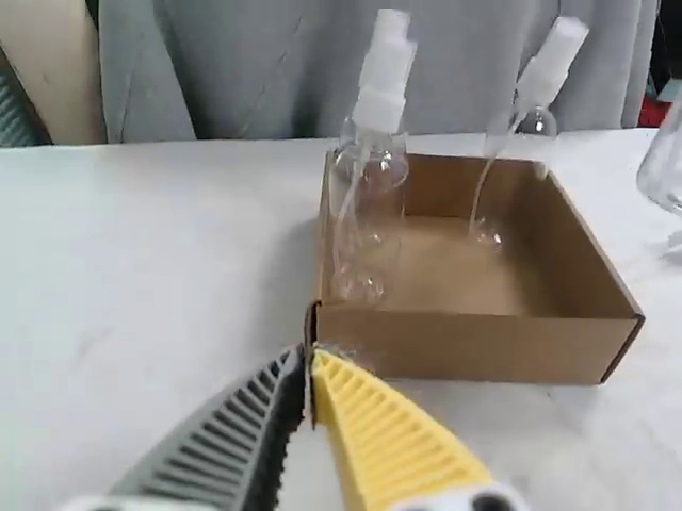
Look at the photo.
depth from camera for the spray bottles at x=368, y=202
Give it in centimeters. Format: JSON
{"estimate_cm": 29}
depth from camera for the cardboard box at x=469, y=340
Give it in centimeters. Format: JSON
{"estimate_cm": 26}
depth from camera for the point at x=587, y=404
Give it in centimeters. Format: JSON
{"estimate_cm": 27}
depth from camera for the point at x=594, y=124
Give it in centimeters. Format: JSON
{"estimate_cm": 56}
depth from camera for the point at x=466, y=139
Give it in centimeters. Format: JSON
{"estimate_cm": 54}
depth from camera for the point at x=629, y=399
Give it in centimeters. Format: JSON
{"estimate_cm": 28}
